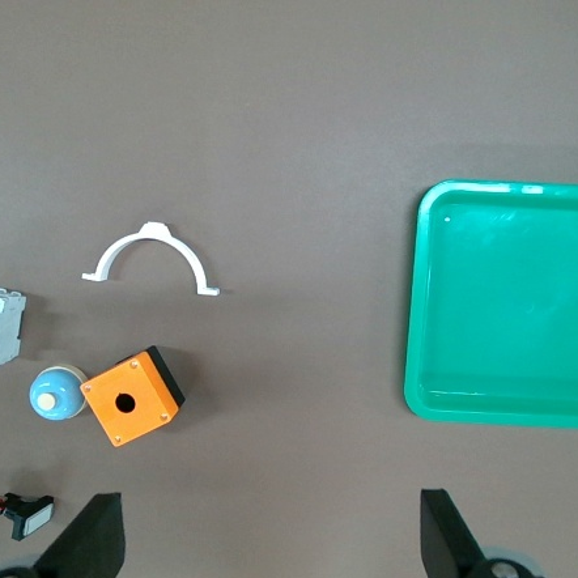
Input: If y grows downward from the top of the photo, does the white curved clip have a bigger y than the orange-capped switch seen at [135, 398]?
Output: no
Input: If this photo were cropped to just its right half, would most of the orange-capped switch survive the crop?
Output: no
